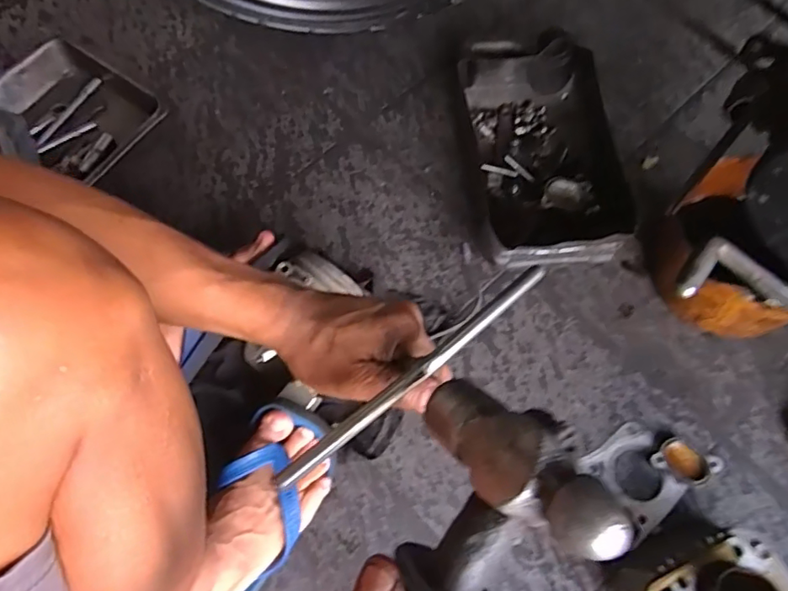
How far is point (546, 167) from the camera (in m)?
0.646
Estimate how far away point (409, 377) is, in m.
0.297
